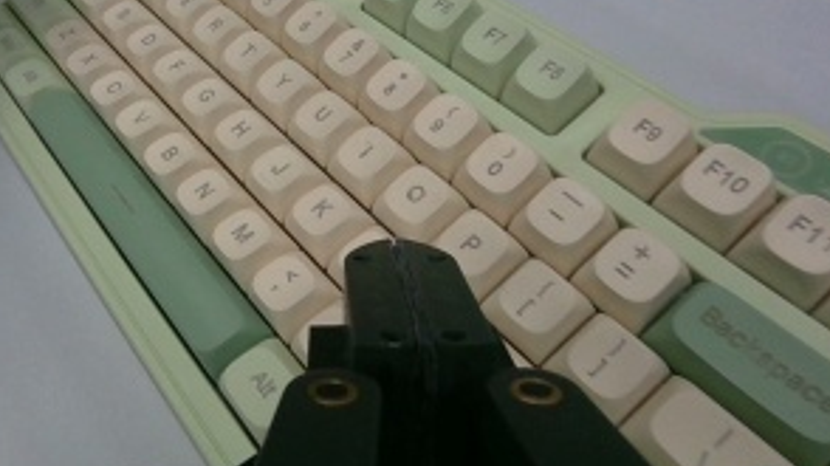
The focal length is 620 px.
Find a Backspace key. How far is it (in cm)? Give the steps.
Location: (763, 360)
Edges: (735, 410), (792, 337)
Apparent size = √((792 - 735)² + (410 - 337)²) = 93 px
Real size ≈ 1.7 cm
Depth = focal length · real size / apparent size = 620 · 1.7 / 93 = 11.3 cm
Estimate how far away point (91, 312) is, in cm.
18.7
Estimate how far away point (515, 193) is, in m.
0.141
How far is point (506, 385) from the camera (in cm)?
6.8
